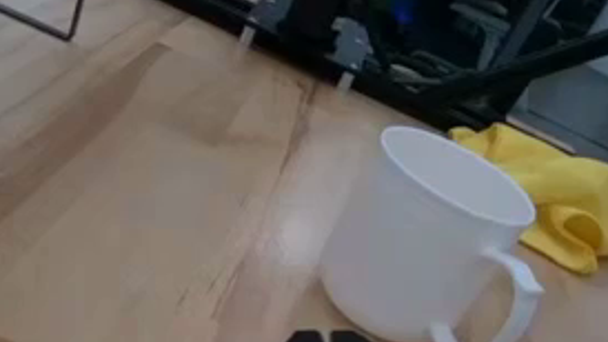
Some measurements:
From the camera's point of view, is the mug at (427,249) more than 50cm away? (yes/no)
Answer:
No.
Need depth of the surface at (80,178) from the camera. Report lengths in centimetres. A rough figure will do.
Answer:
Maybe 40cm.
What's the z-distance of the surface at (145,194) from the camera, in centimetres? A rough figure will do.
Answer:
Somewhere near 41cm.
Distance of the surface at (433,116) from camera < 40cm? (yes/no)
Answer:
No.
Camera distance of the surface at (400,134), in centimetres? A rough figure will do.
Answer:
Looks like 38cm.
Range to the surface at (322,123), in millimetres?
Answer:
Maybe 631mm.
